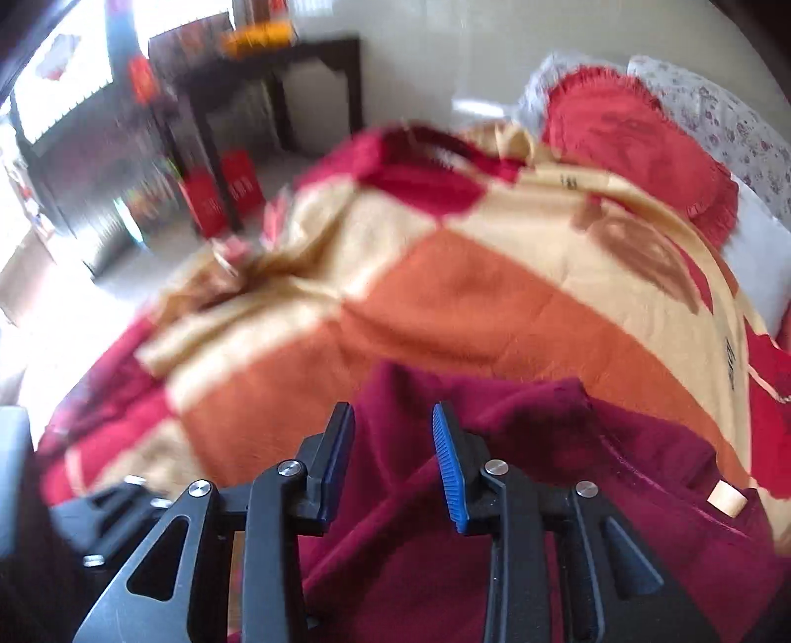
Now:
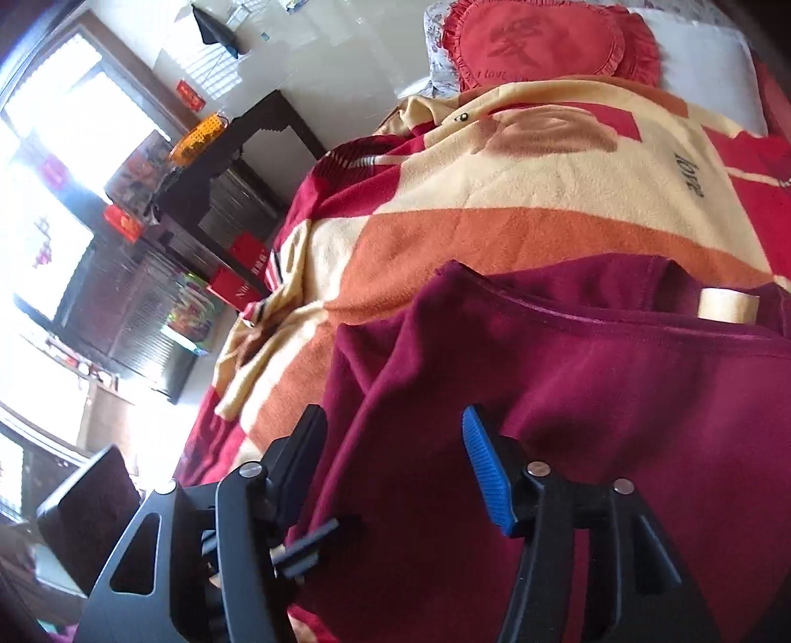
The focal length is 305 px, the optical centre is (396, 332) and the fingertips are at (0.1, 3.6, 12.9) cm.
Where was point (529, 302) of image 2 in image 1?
[616, 451]
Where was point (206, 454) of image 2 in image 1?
[108, 400]
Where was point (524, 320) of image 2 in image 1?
[600, 462]
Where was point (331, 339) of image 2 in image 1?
[339, 351]
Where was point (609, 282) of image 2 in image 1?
[674, 454]
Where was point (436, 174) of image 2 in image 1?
[529, 225]
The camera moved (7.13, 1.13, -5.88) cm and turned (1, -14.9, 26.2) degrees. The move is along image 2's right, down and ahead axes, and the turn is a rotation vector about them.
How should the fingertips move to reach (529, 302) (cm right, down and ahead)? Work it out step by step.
In image 1: (616, 451)
Lens distortion: too large to triangulate
Depth ≈ 13.5 cm
Right of the camera ≈ 6.3 cm
Down from the camera ≈ -1.4 cm
Offset = (right, down, depth) - fingertips = (6.3, -1.4, 13.5) - (0.1, 3.6, 12.9) = (6.2, -5.0, 0.6) cm
Between the fingers? no
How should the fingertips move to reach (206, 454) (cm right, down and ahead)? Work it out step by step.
In image 1: (108, 400)
Lens distortion: too large to triangulate
Depth ≈ 26.7 cm
Right of the camera ≈ -20.7 cm
Down from the camera ≈ 13.3 cm
Offset = (right, down, depth) - fingertips = (-20.7, 13.3, 26.7) - (0.1, 3.6, 12.9) = (-20.8, 9.7, 13.8) cm
Between the fingers? no
